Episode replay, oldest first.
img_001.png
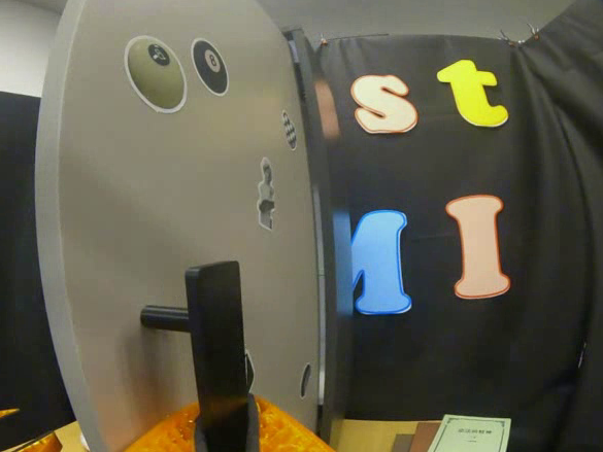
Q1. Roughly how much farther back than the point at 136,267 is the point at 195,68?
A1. Around 60 mm.

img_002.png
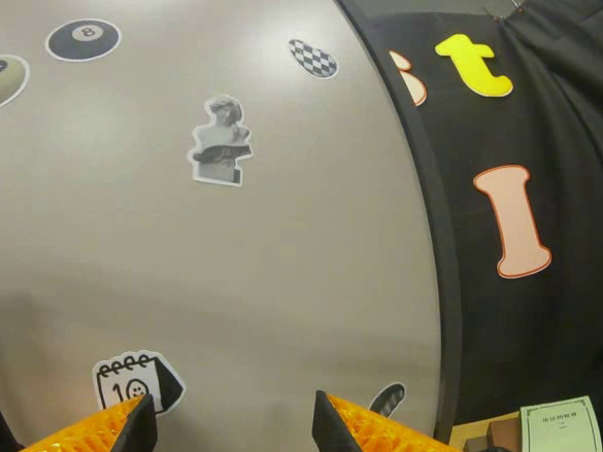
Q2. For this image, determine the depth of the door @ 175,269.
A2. Around 156 mm.

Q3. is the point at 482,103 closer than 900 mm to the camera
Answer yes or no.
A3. Yes.

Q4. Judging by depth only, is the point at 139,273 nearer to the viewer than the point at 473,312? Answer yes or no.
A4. Yes.

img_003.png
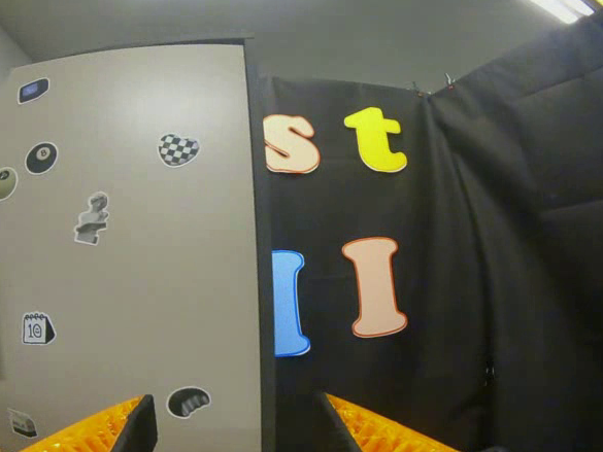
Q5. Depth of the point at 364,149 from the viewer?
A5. Around 1031 mm.

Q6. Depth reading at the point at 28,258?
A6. Around 277 mm.

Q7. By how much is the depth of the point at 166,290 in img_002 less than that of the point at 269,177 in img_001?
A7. 113 mm.

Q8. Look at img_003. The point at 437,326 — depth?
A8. Around 827 mm.

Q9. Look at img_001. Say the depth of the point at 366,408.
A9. Around 779 mm.

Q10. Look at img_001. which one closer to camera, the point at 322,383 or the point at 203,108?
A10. The point at 203,108.

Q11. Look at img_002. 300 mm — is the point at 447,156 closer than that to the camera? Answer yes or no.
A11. No.

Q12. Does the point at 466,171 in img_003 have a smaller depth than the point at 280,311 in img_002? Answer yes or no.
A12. No.

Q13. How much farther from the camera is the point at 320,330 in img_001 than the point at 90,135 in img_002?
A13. 248 mm.

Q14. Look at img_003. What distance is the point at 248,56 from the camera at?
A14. Around 413 mm.

